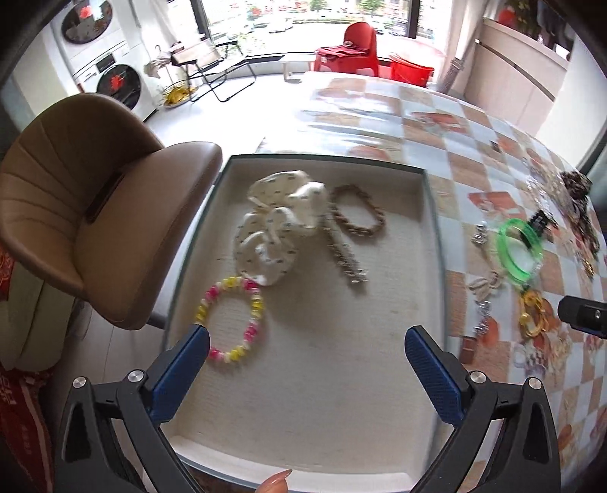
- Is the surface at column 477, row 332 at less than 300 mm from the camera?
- Yes.
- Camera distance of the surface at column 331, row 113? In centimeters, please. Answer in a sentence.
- The surface at column 331, row 113 is at a depth of 30.7 cm.
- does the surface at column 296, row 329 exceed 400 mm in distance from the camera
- No.
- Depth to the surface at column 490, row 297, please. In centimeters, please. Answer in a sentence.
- The z-distance from the camera to the surface at column 490, row 297 is 17.9 cm.
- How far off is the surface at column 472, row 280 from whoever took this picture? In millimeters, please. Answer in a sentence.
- From where the picture was taken, the surface at column 472, row 280 is about 188 mm away.
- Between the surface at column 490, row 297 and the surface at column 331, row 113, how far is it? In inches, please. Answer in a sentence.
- The surface at column 490, row 297 lies at a distance from the surface at column 331, row 113 of about 12.8 in.
